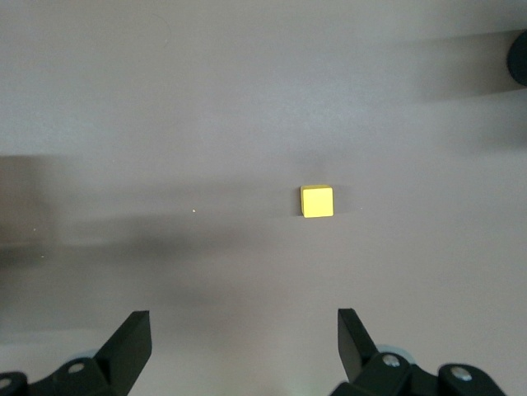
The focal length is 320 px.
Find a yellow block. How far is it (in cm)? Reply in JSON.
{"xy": [315, 197], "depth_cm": 54.3}
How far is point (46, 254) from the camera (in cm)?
61.8
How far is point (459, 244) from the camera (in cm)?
59.9
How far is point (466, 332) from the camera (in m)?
0.631
